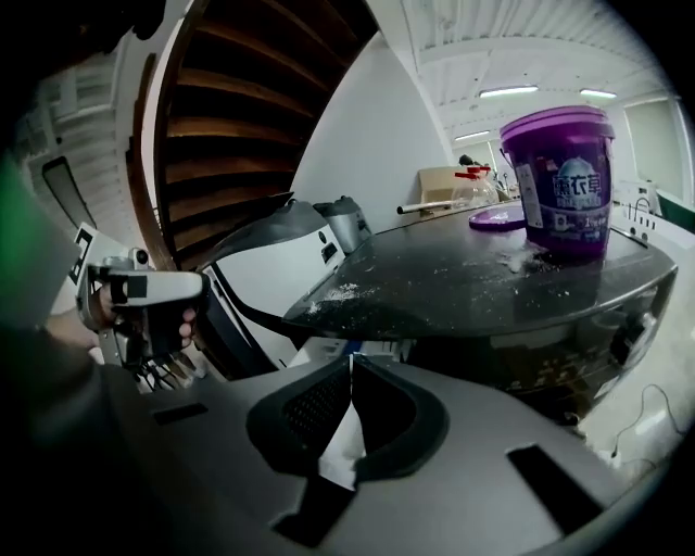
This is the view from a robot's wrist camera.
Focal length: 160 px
i need the depth for the spot at pixel <252, 391> -> 5.2 centimetres
Give the depth of the spot at pixel <319, 211> relative to the camera. -> 108.5 centimetres
how far away is the spot at pixel <500, 291> from the camera in this shot -> 13.1 centimetres
